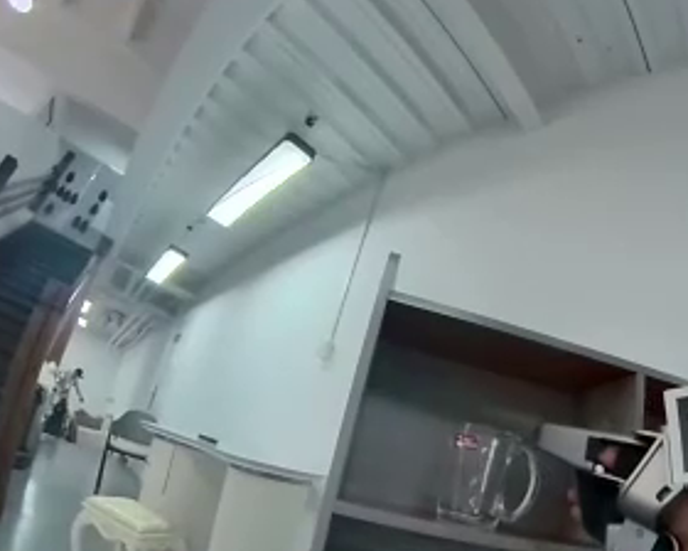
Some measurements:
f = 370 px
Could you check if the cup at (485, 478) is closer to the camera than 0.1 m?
no
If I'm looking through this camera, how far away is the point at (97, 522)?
The depth is 1.10 m.
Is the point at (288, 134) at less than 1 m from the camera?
no
